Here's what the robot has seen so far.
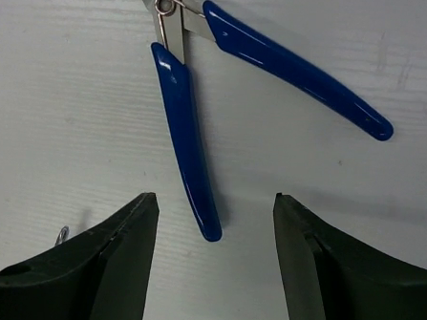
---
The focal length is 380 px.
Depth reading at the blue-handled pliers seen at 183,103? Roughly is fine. 161 mm, roughly.
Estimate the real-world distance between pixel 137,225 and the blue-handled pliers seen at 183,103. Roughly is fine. About 65 mm apart.
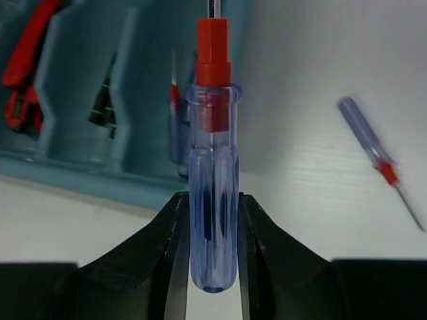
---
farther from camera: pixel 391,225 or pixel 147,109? Pixel 147,109, I'd say.
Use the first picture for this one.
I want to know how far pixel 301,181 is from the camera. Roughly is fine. 167 mm from the camera.
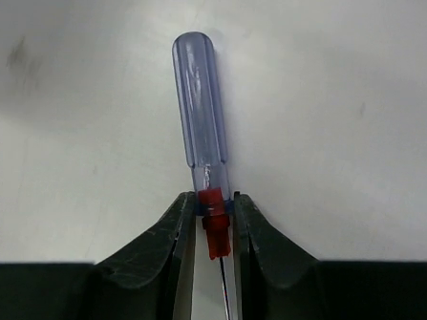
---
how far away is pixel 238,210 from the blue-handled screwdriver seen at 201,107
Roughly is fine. Close to 44 mm.
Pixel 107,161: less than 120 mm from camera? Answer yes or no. No
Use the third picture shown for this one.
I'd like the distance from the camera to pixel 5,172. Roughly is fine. Looks like 158 mm.
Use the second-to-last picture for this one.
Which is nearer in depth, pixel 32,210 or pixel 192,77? pixel 192,77
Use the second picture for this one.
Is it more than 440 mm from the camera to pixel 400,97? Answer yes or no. No
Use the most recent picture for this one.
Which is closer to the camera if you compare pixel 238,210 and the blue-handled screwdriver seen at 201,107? pixel 238,210
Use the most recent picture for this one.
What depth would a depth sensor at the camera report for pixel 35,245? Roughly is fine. Roughly 158 mm from the viewpoint.
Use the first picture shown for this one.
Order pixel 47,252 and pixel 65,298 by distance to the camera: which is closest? Closer: pixel 65,298
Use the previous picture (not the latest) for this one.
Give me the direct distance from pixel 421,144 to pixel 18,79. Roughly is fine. Somewhere around 466 mm.
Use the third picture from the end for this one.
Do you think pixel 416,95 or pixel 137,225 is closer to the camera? Should be pixel 137,225.
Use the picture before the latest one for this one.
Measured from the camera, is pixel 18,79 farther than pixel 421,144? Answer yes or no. Yes
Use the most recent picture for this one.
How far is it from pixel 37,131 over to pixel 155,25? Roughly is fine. Best guess: 66 mm.
